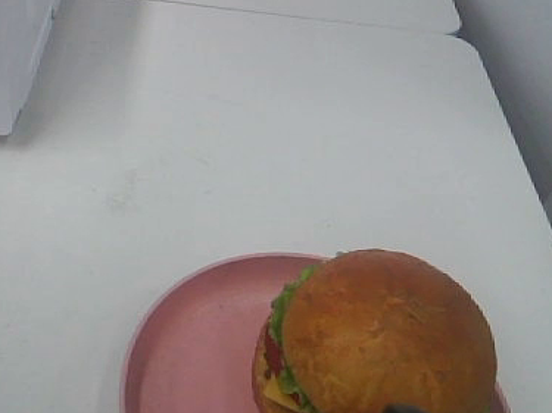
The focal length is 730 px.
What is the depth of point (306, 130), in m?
0.573
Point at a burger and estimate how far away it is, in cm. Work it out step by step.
Location: (379, 354)
Edges: (259, 407), (482, 313)
Size in pixels = √((482 - 259)² + (407 - 313)²) = 242 px
Physical size ≈ 11.3 cm
Distance = focal length × physical size / size in pixels = 730 × 11.3 / 242 = 34.1 cm
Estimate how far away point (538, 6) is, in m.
0.645
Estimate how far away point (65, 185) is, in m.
0.508
